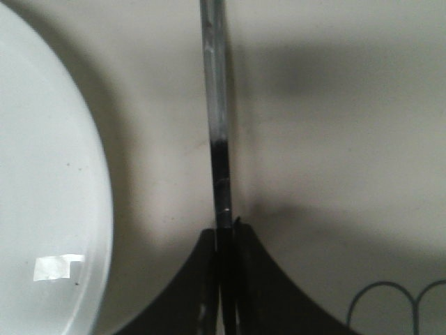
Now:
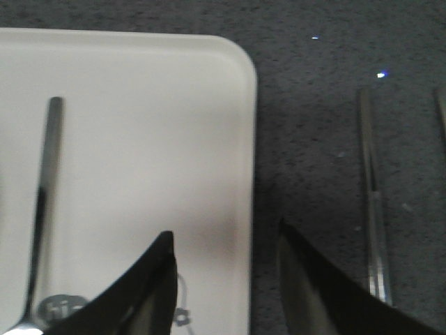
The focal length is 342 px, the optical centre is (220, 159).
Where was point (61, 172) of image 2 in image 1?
[235, 113]
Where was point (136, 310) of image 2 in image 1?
on the gripper
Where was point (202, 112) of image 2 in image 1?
out of view
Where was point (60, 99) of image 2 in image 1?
out of view
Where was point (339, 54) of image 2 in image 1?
out of view
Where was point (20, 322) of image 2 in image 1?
out of view
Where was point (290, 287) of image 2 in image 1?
on the gripper
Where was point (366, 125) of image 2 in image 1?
out of view
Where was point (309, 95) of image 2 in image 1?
out of view
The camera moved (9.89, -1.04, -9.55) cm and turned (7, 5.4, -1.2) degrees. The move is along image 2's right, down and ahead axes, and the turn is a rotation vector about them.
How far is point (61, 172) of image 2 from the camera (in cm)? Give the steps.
Same point in image 1: (235, 113)
Lens distortion: small
Without the rotation = (235, 113) rotated by (-7, -5.4, 1.2) degrees = (203, 155)
Disparity in x = 203 − 61 = 142 px
Pixels from centre = 203 − 220 = -17 px
Depth = (focal length × move right − pixels from centre × move ahead) / disparity = (342 × 9.89 − (-17) × (-9.55)) / 142 = (3382.38 − 162.35) / 142 = 3220.03 / 142 = 22.7 cm
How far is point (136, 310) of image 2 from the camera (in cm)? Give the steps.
Same point in image 1: it moves with the camera, so can't triangulate
Depth ≈ 7.0 cm
